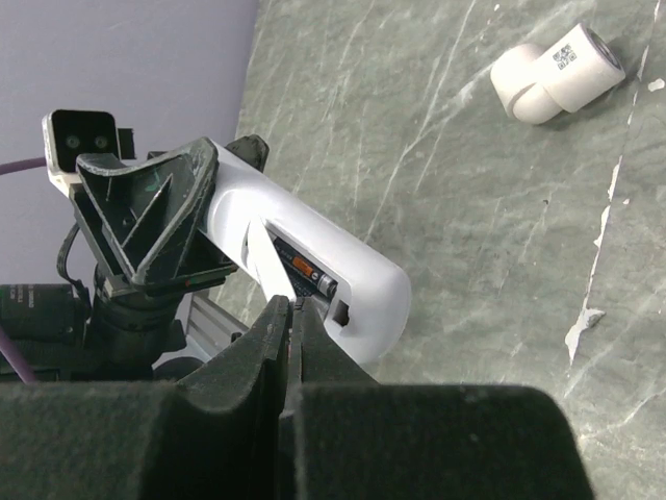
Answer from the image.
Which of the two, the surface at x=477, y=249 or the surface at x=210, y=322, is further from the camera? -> The surface at x=210, y=322
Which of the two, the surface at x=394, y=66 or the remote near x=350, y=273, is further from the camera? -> The surface at x=394, y=66
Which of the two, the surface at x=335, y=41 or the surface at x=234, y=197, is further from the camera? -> The surface at x=335, y=41
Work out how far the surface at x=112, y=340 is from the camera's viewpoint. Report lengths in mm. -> 293 mm
